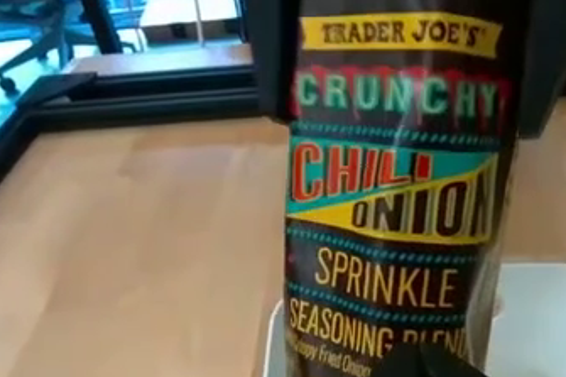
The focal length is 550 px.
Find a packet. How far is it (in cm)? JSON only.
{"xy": [408, 65], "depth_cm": 9.5}
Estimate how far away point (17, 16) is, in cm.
245.8
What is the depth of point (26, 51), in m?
2.681
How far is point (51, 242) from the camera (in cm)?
39.2
